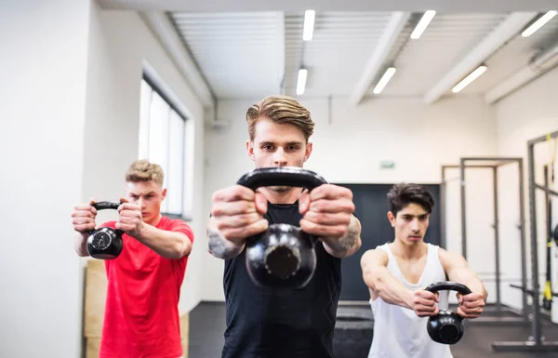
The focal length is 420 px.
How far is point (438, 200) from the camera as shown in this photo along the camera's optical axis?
301 inches

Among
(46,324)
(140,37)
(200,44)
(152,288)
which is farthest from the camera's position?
(200,44)

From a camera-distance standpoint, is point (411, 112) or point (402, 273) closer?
point (402, 273)

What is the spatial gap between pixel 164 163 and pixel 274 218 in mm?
5039

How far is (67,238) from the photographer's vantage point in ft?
9.48

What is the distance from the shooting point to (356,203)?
764cm

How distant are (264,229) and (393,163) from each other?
7.27 metres

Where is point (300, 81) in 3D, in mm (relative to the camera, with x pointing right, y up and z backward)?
(360, 1610, -6895)

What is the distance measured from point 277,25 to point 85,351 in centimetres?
393

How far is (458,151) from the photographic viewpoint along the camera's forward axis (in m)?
7.74

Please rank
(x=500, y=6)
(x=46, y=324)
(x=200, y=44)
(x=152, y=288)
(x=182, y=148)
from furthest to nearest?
(x=182, y=148)
(x=200, y=44)
(x=500, y=6)
(x=46, y=324)
(x=152, y=288)

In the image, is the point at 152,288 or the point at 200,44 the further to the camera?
the point at 200,44

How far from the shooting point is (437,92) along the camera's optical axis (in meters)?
7.26

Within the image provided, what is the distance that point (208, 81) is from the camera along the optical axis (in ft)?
23.4

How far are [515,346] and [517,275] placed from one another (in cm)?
271

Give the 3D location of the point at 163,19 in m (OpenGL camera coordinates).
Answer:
(-1.30, 1.80, -4.70)

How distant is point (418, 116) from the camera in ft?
25.8

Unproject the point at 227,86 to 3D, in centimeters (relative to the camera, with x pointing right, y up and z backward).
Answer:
(-91, 163, -739)

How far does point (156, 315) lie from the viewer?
6.35ft

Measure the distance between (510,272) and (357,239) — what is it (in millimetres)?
7437

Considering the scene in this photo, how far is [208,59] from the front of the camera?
6230 mm

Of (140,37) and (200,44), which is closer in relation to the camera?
(140,37)

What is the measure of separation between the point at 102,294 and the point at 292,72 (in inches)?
192
